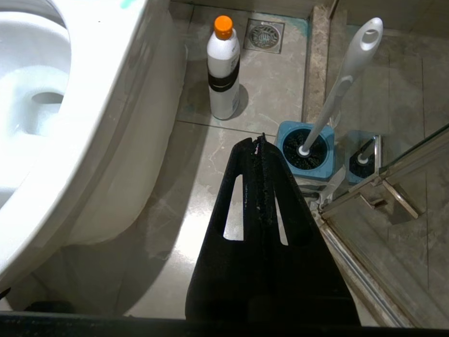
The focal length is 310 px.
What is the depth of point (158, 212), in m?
0.680
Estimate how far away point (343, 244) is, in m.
0.637
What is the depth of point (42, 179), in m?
0.290
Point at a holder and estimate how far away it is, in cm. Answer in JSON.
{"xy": [305, 151], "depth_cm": 56.2}
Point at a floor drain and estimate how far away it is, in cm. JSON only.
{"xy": [264, 35], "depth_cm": 84.2}
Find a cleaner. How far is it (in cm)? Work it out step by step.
Location: (223, 70)
Edges: (207, 67), (239, 67)
Span in the image = 239 − 207 = 32 px
Physical span ≈ 6.2 cm
Distance from the camera = focal length × physical span / span in the image = 310 × 6.2 / 32 = 60.1 cm
